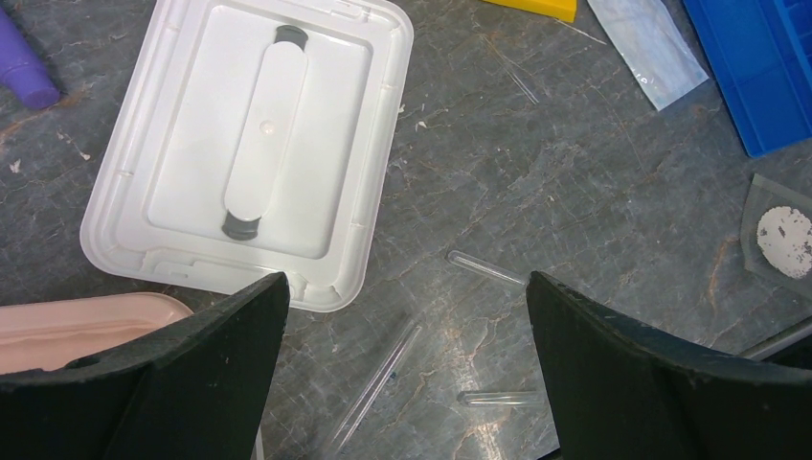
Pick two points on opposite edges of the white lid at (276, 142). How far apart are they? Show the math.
Real size ≈ 22.1 cm
Endpoints: (121, 110), (385, 165)
Apparent size = √((385 − 121)² + (165 − 110)²) = 270 px
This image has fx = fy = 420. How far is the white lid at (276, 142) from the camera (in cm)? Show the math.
Depth = focal length × real size / apparent size = 420 × 22.1 / 270 = 34.4 cm
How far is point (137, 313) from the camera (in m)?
0.21
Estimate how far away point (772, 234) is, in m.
0.47
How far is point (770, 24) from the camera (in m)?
0.42
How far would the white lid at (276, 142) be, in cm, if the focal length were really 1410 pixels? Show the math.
Depth = focal length × real size / apparent size = 1410 × 22.1 / 270 = 115.4 cm
